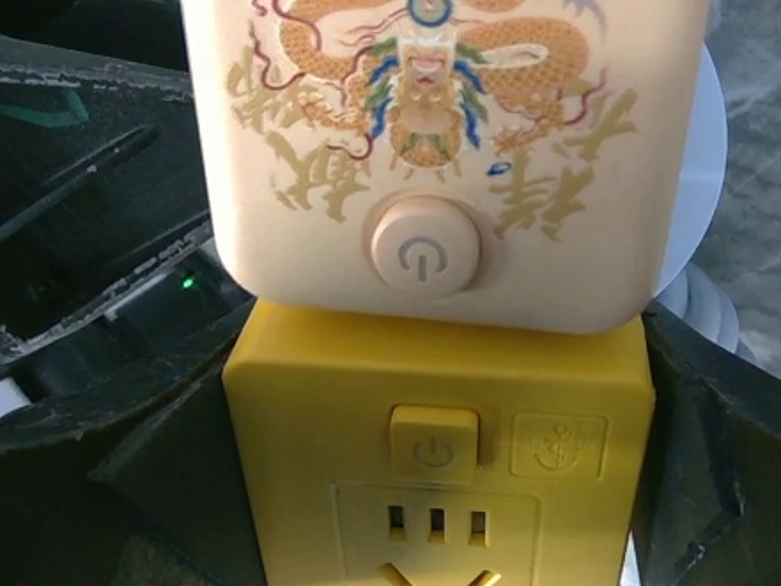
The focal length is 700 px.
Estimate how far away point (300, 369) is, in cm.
9.1
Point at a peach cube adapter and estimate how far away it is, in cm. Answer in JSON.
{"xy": [447, 27], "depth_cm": 7.2}
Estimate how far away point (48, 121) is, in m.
0.130
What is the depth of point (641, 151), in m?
0.076
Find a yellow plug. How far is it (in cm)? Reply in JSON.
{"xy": [443, 470], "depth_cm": 9.5}
